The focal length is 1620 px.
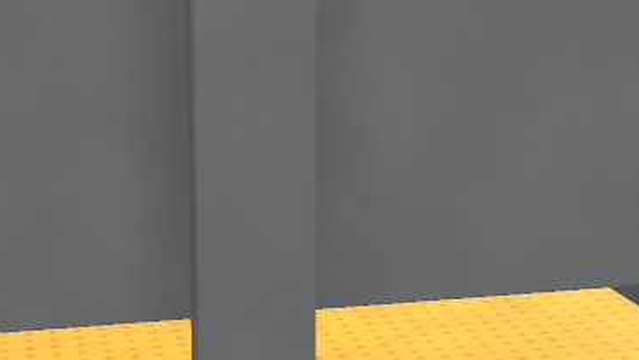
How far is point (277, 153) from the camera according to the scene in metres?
0.749

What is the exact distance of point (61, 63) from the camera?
0.746 meters

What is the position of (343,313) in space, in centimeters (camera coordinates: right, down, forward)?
(1.6, 8.9, 107.9)

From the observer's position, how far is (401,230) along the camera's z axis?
79.9 cm

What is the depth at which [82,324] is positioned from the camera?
77.3 cm

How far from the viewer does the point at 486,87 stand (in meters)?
0.793

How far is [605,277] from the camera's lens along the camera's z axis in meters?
0.829

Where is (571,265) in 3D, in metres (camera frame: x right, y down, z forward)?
(0.129, 0.044, 0.823)

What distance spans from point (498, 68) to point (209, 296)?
179mm

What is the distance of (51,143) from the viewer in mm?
752

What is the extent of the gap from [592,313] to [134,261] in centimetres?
40.6

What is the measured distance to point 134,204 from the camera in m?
0.767

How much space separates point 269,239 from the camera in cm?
75.7

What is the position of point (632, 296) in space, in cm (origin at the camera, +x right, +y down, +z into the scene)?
(21.4, 8.0, 109.7)
